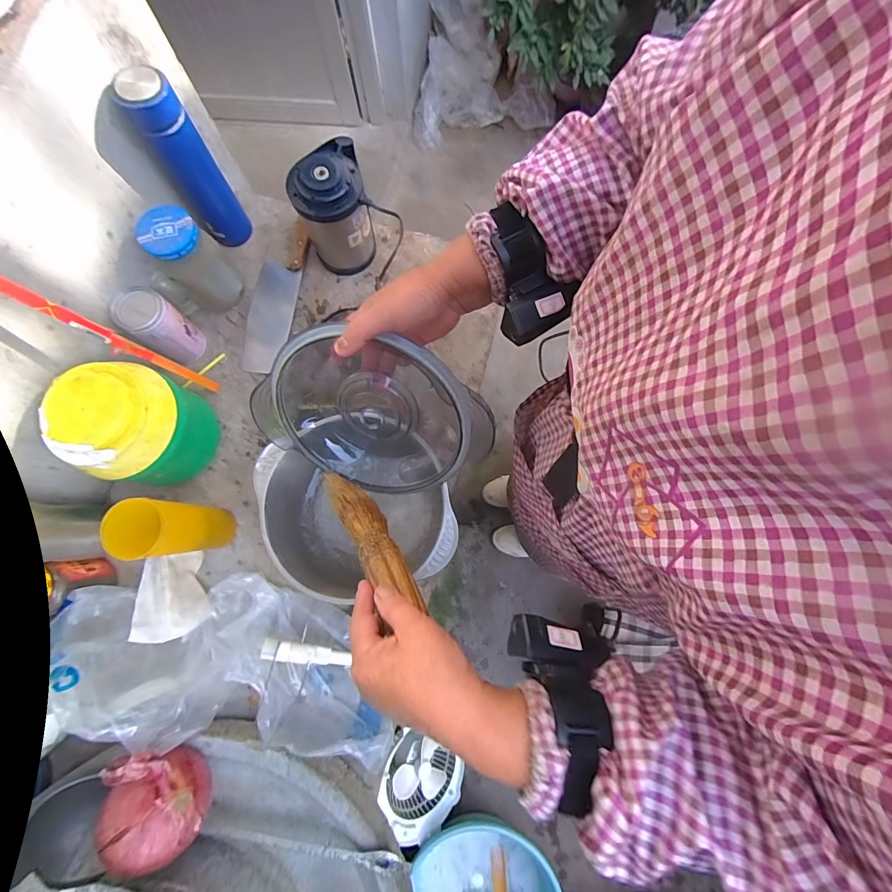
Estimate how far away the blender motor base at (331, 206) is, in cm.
61.3
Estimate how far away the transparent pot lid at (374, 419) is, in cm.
43.3
